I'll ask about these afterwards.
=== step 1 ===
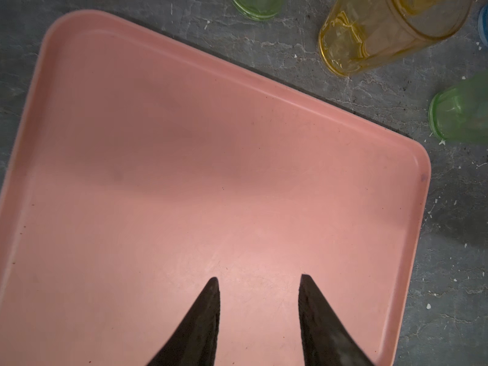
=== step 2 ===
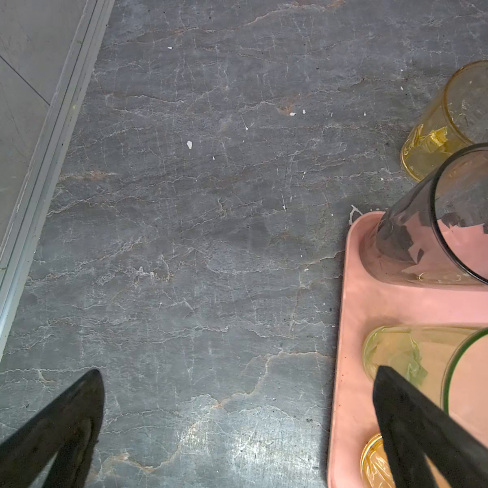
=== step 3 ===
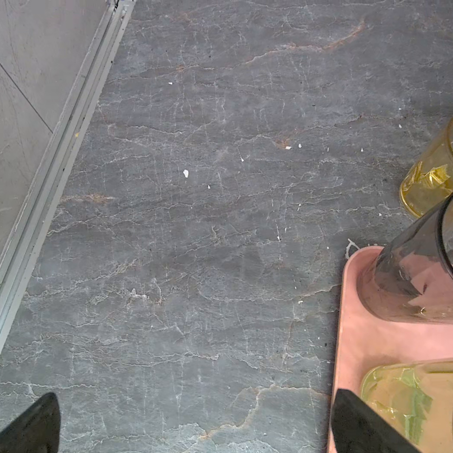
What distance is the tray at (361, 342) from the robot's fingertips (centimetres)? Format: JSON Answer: {"value_cm": 25.4}
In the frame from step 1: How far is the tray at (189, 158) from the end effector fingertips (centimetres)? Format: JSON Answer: {"value_cm": 12.6}
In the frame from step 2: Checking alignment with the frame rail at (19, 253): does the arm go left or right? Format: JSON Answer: {"value": "left"}
